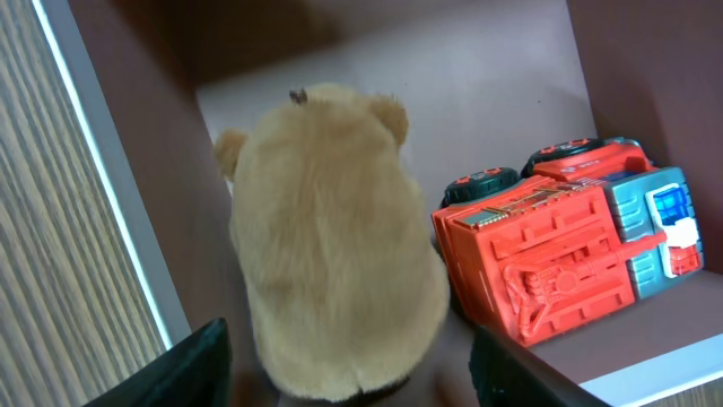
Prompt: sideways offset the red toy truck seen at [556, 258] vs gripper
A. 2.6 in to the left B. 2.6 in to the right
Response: B

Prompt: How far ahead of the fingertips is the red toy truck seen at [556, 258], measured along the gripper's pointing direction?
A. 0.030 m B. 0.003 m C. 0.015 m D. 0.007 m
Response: A

